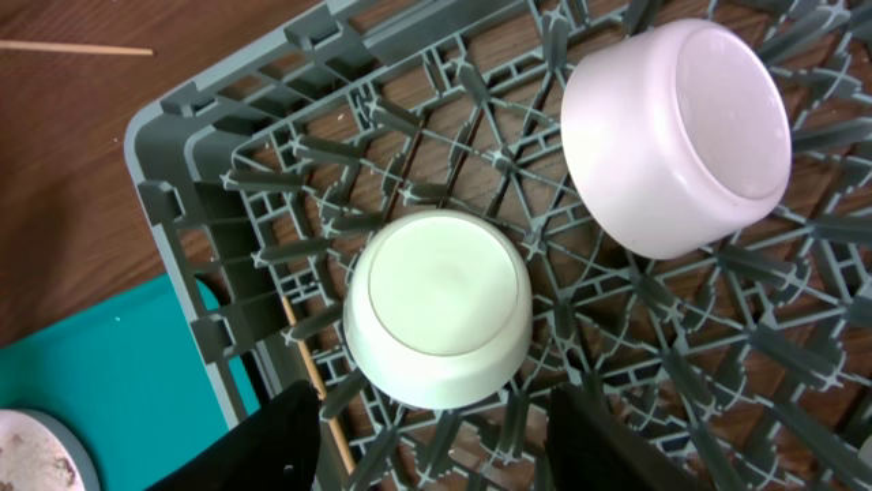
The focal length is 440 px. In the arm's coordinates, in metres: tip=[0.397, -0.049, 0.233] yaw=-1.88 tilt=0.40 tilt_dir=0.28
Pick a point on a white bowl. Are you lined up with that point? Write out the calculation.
White bowl: at (438, 315)
Spot straight below the gripper: (497, 283)
Offset right in the picture ≈ -0.029 m
Offset up in the picture ≈ -0.015 m
Picture right, in the arm's axes = (cos(yaw), sin(yaw)) = (cos(-1.88), sin(-1.88)) = (-0.304, -0.953)
Picture up, in the arm's axes = (-sin(yaw), cos(yaw)) = (0.953, -0.304)
Move = offset right × picture right + offset up × picture up = -0.029 × (-0.304, -0.953) + (-0.015) × (0.953, -0.304) = (-0.005, 0.032) m
New position = tip + move = (0.397, -0.049) + (-0.005, 0.032) = (0.392, -0.017) m
Length of the move = √((-0.005)² + 0.032²) = 0.032 m
Lined up (within 0.02 m)? 0.032 ≥ 0.02, so no
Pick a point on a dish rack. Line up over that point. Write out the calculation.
Dish rack: at (376, 116)
Spot straight below the gripper: (497, 283)
Offset right in the picture ≈ -0.069 m
Offset up in the picture ≈ 0.091 m
Picture right, in the arm's axes = (cos(yaw), sin(yaw)) = (cos(-1.88), sin(-1.88)) = (-0.304, -0.953)
Picture up, in the arm's axes = (-sin(yaw), cos(yaw)) = (0.953, -0.304)
Move = offset right × picture right + offset up × picture up = -0.069 × (-0.304, -0.953) + 0.091 × (0.953, -0.304) = (0.108, 0.038) m
New position = tip + move = (0.397, -0.049) + (0.108, 0.038) = (0.505, -0.011) m
Length of the move = √(0.108² + 0.038²) = 0.114 m
Lined up already (within 0.02 m)? 0.114 ≥ 0.02, so no
